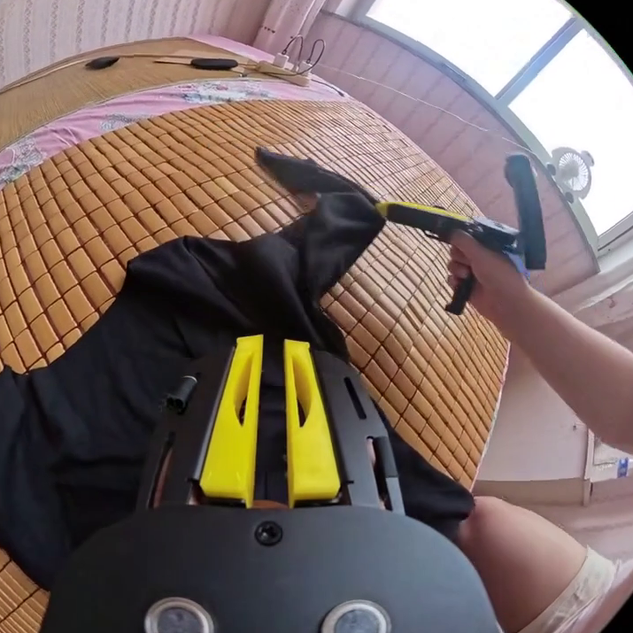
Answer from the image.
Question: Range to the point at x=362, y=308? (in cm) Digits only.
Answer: 31.9

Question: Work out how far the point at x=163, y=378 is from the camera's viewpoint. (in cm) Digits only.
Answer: 18.1

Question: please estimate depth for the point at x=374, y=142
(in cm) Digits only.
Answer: 62.5

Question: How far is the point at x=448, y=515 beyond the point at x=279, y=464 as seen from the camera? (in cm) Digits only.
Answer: 6.7

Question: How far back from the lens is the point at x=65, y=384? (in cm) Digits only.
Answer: 13.5

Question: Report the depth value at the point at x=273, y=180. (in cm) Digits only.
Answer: 35.2

